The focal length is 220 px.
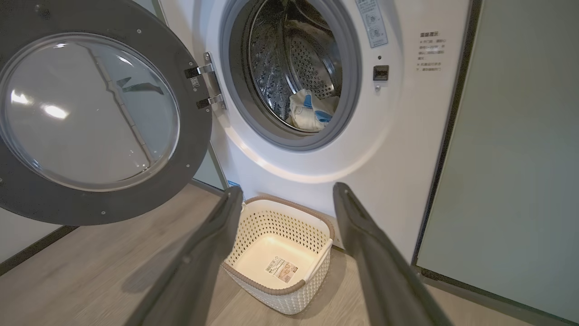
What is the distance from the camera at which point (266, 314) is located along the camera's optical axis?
0.510 meters

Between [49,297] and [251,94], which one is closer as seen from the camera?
[251,94]

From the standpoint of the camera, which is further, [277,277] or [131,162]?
[277,277]

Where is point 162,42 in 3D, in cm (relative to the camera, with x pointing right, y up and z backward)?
(-25.1, 24.1, -43.1)

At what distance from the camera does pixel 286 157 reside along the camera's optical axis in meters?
0.552

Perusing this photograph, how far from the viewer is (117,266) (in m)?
0.721

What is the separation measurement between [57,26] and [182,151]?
299 mm

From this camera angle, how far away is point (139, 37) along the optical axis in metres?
0.401

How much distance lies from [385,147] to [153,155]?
489mm

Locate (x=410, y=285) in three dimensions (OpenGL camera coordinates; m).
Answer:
(0.032, -0.032, -0.057)

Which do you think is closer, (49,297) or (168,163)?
(168,163)

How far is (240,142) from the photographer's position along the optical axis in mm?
609

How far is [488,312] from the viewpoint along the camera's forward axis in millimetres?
446

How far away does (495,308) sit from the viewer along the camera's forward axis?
0.444 m

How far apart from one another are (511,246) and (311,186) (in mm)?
367

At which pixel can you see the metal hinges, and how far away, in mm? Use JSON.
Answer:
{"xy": [206, 69], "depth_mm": 513}

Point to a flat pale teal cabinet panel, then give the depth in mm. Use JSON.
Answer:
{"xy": [520, 159], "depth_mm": 269}

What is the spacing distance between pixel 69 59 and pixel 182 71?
18.8 cm

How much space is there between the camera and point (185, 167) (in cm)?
54.8
